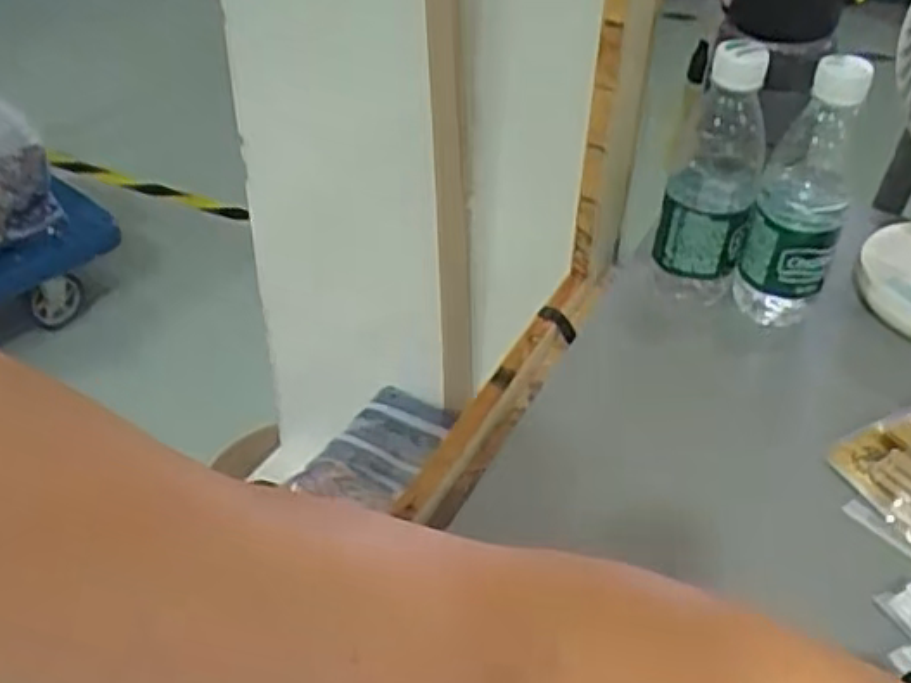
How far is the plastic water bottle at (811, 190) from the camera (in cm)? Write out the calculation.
Edge pixels: (847, 53), (765, 326)
Actual size ≈ 18.6 cm
Size in the image = √((847 − 765)² + (326 − 53)²) = 285 px
Focal length ≈ 960 px
Distance from the camera = focal length × actual size / size in the image = 960 × 18.6 / 285 = 62.7 cm
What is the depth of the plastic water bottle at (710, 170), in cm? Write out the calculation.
Edge pixels: (747, 39), (678, 297)
Actual size ≈ 17.8 cm
Size in the image = √((747 − 678)² + (297 − 39)²) = 267 px
Distance from the camera = focal length × actual size / size in the image = 960 × 17.8 / 267 = 64.0 cm
